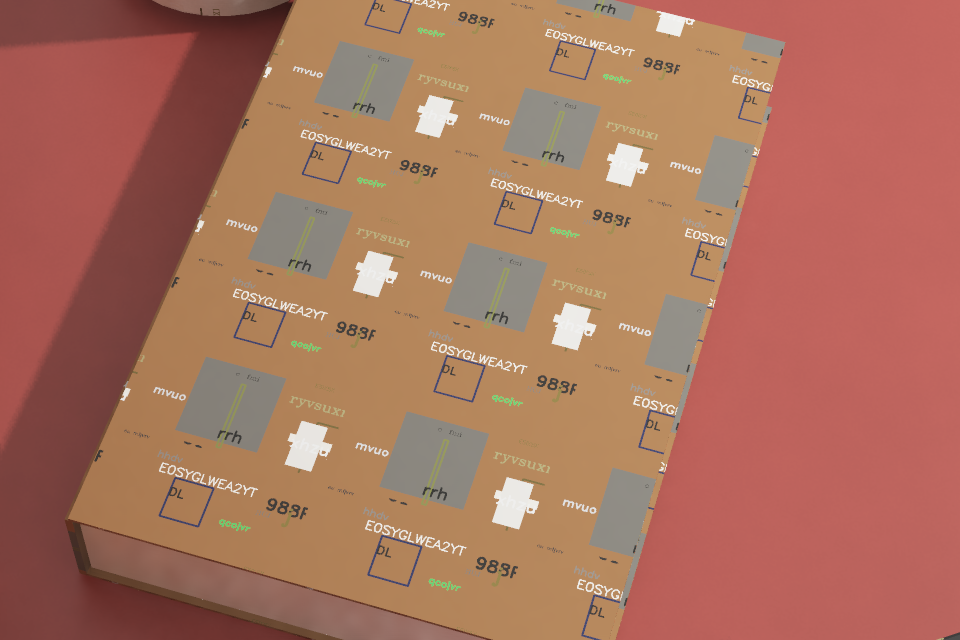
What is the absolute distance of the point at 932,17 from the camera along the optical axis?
0.68 m

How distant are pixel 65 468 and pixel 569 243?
140 millimetres

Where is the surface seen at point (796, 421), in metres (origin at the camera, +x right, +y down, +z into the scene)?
(0.082, 0.026, 0.612)

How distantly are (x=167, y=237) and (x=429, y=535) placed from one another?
13.0 centimetres

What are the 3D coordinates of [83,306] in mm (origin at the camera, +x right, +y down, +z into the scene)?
(-105, -4, 626)

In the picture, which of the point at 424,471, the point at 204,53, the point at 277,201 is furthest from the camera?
the point at 204,53

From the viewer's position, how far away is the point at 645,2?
0.69 meters

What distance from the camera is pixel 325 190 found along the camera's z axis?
61.1 centimetres

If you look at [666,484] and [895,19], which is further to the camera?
[895,19]

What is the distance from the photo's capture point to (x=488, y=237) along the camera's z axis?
23.77 inches

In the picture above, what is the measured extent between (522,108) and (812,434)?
0.11 metres

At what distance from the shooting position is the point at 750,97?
62.9 cm

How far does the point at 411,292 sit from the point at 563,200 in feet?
0.16

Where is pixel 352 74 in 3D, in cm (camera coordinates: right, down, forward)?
(-3.4, -6.5, 63.1)

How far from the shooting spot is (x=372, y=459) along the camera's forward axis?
1.867ft

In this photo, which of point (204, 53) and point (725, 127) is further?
point (204, 53)

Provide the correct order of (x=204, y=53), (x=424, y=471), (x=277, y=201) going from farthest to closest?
(x=204, y=53)
(x=277, y=201)
(x=424, y=471)

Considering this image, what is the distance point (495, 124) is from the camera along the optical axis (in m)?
0.62

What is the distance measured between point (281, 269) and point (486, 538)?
91mm

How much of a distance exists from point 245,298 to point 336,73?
0.243ft

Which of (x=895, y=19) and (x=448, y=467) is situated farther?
(x=895, y=19)

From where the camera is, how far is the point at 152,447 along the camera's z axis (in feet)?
1.87

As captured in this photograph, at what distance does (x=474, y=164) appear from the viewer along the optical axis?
61.6 centimetres
